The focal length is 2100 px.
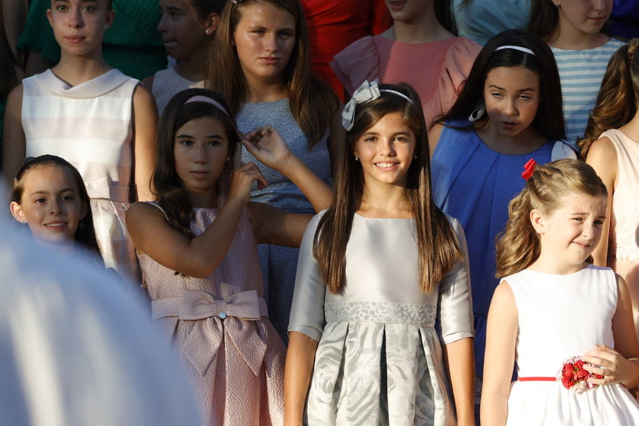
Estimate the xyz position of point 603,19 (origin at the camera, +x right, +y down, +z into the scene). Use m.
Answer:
(1.21, -0.83, 8.97)

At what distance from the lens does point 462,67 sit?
9.03 meters

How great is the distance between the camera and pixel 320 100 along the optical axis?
28.4 ft

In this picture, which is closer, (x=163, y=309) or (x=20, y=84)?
(x=163, y=309)

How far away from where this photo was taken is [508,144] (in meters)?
8.19

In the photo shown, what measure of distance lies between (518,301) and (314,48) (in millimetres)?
3283

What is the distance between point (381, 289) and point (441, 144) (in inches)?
55.6

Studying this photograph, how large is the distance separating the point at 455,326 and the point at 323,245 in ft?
1.77

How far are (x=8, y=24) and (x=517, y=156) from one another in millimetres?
3191

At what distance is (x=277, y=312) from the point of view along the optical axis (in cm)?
814

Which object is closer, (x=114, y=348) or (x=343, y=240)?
(x=114, y=348)

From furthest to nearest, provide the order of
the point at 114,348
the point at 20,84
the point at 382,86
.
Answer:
the point at 20,84, the point at 382,86, the point at 114,348

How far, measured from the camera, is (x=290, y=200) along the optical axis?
8.40m

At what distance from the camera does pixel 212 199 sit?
25.5 feet

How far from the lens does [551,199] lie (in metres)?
6.91

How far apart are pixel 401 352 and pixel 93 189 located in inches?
78.1

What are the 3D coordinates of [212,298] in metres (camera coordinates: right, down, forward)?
(-0.38, 0.30, 7.37)

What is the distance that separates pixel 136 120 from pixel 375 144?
1555 millimetres

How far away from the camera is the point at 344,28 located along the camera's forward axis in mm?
9797

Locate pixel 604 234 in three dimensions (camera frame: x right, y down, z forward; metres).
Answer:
(1.03, 0.08, 7.59)

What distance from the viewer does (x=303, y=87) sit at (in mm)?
8651

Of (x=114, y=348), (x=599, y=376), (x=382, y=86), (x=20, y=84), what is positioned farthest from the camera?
(x=20, y=84)

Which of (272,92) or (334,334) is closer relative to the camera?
(334,334)
